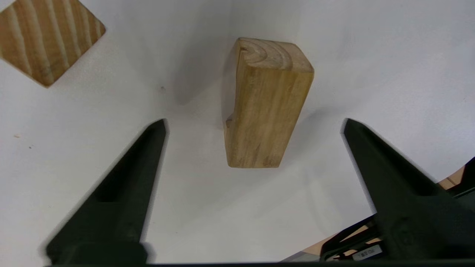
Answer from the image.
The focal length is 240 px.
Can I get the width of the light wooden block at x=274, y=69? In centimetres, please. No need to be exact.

3 centimetres

